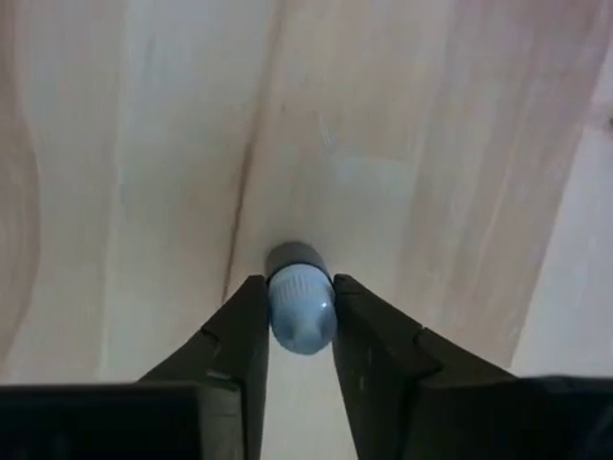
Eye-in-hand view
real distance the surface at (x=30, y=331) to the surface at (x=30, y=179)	5 centimeters
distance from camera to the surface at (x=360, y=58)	12 centimeters
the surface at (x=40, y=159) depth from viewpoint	12 centimeters
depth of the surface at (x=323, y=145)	12 centimeters
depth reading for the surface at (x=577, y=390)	4 centimeters
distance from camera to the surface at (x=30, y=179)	12 centimeters
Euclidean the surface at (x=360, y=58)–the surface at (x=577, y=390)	10 centimeters
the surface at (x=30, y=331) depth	13 centimeters
